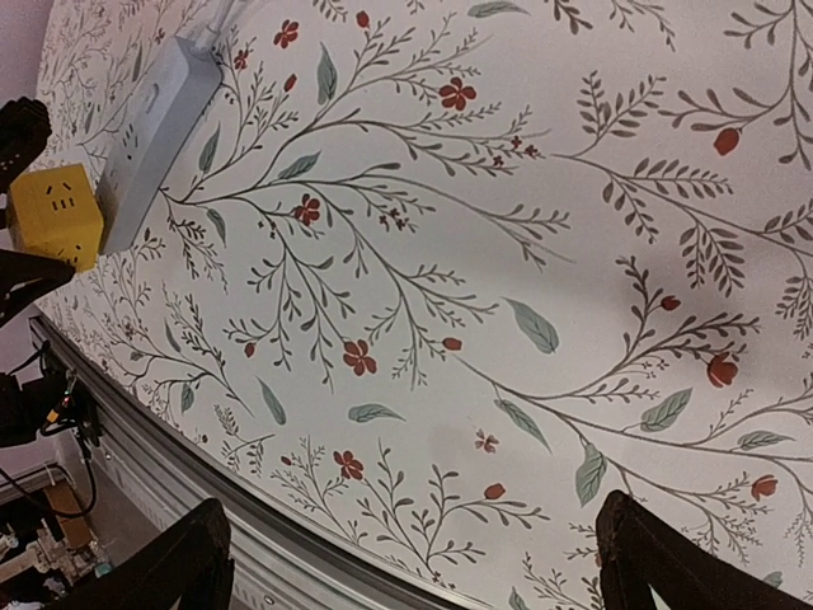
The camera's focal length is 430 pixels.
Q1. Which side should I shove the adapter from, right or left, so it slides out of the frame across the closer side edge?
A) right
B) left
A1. A)

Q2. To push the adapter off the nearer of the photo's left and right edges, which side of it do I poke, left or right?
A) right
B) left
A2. A)

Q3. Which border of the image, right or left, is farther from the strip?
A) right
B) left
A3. A)

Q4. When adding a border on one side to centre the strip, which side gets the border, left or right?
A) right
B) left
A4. B)

